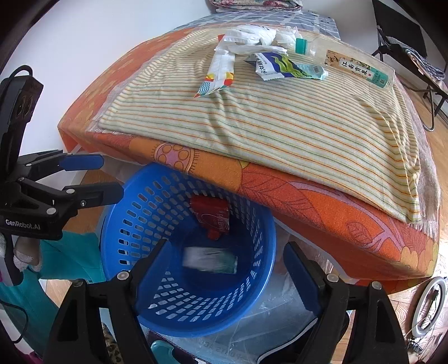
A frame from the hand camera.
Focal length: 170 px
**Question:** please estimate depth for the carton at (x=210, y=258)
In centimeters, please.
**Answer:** Approximately 39.0 cm.

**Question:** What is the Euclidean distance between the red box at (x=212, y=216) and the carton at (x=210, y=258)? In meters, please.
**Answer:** They're about 0.114 m apart.

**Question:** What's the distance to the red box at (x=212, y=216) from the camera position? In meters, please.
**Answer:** Roughly 0.354 m from the viewpoint.

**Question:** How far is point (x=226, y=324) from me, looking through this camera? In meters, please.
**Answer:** That's 0.145 m.

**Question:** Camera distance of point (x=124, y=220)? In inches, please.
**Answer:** Its depth is about 10.1 in.

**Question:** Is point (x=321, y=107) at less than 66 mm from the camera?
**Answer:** No.

